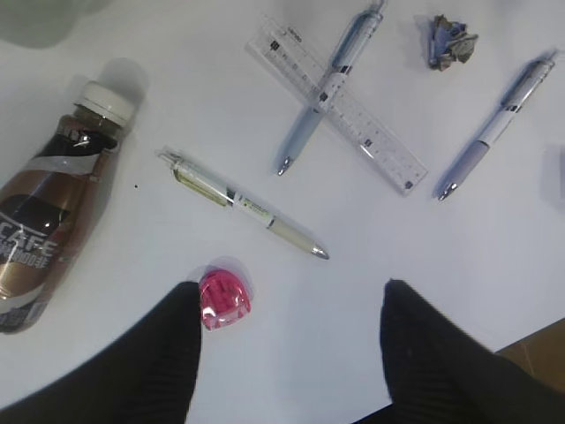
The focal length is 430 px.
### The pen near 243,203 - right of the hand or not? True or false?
false

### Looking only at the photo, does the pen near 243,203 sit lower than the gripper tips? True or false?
false

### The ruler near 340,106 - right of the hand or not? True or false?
true

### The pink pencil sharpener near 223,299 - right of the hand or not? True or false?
false

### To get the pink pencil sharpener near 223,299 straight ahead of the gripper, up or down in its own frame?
down

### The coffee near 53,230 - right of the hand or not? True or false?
false

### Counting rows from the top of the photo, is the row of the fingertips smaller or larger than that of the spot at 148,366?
smaller

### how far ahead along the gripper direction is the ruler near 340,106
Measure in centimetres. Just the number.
22.6

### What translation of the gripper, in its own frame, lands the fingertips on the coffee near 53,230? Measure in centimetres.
left by 14.3, down by 4.1 and forward by 13.9

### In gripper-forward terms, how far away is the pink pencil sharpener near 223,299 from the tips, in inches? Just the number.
6.8

